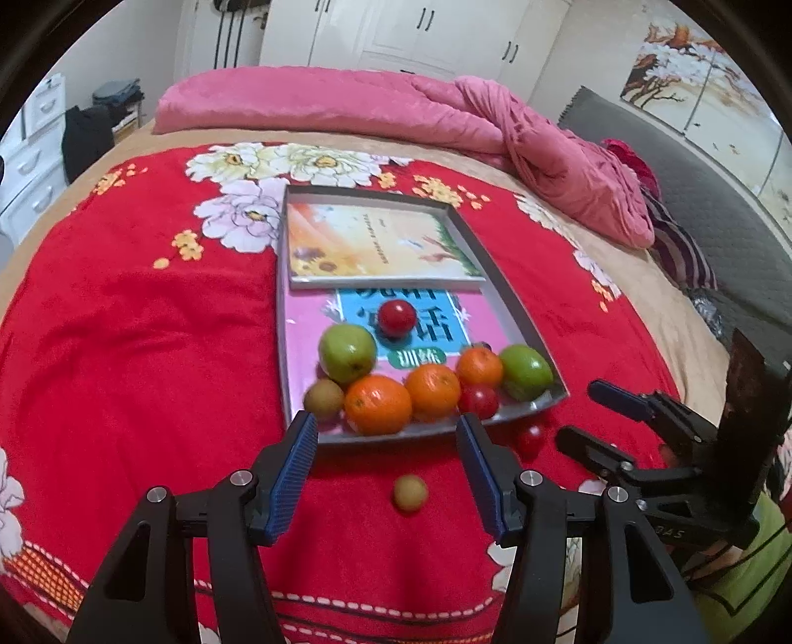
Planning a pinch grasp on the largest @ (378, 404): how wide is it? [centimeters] About 4.2 cm
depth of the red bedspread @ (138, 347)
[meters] About 0.186 m
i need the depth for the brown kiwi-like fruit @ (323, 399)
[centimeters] About 18.0 cm
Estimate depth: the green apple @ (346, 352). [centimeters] About 18.6 cm
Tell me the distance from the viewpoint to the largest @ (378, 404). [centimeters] About 17.3 cm
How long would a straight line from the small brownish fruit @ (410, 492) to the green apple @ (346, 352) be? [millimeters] About 96 mm
